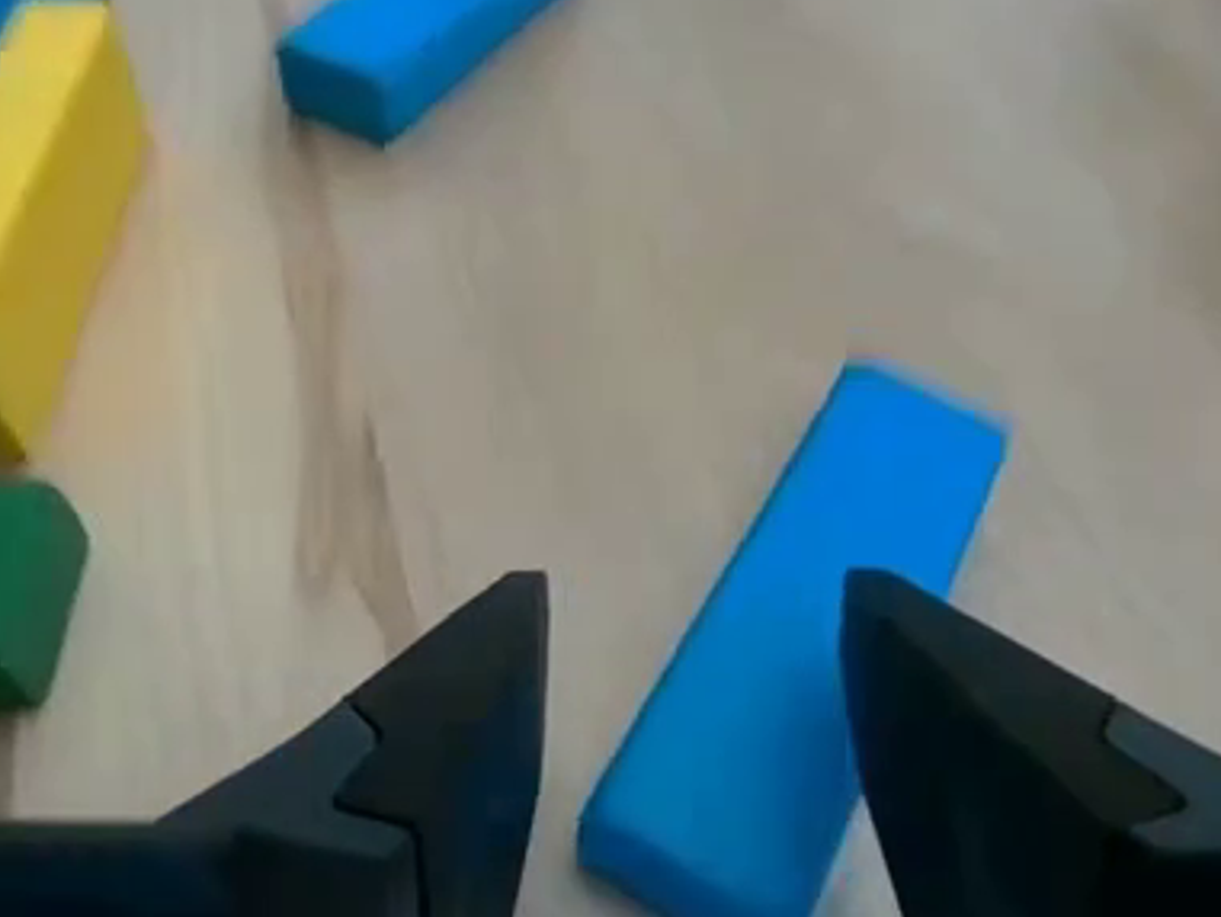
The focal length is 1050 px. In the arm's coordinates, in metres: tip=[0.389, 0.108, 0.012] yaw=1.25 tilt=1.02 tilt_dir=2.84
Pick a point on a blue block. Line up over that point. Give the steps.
Blue block: pixel (799, 662)
Spot straight below the gripper: (697, 666)
Error right in the image: about 0.011 m
Error up in the image: about 0.001 m
Image right, in the arm's axes = (cos(yaw), sin(yaw)) = (cos(1.25), sin(1.25)) = (0.315, 0.949)
Image up, in the arm's axes = (-sin(yaw), cos(yaw)) = (-0.949, 0.315)
Move = error right * image right + error up * image up = 0.011 * (0.315, 0.949) + 0.001 * (-0.949, 0.315) = (0.003, 0.011) m
Goal = tip + move = (0.389, 0.108) + (0.003, 0.011) = (0.392, 0.119) m
Distance to move = sqrt(0.003^2 + 0.011^2) = 0.011 m
Lined up already (within 0.02 m)? 0.011 < 0.02, so yes
